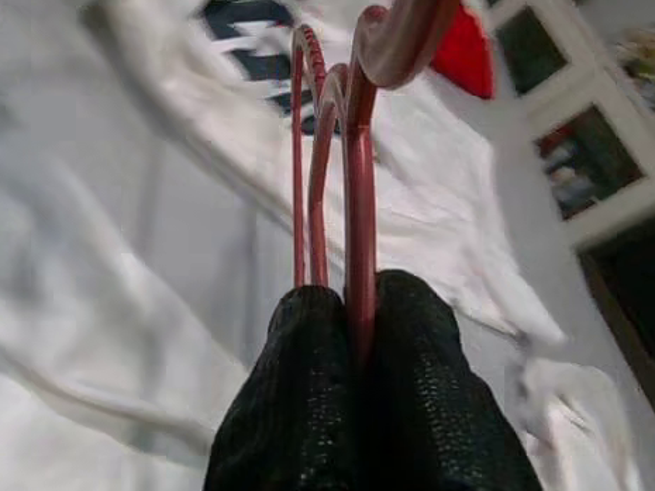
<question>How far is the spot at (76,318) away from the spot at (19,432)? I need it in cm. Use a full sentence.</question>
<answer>A straight line from the spot at (76,318) to the spot at (19,432) would be 4.9 centimeters long.</answer>
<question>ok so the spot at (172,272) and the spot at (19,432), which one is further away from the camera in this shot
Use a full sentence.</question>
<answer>As for the spot at (172,272) and the spot at (19,432), the farther away is the spot at (172,272).</answer>
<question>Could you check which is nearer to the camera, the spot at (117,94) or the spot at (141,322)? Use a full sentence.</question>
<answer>Depth-wise, of the spot at (117,94) and the spot at (141,322), the nearer is the spot at (141,322).</answer>
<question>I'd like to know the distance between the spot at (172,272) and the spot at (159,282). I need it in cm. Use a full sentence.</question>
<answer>The distance of the spot at (172,272) from the spot at (159,282) is about 1.0 centimeters.</answer>
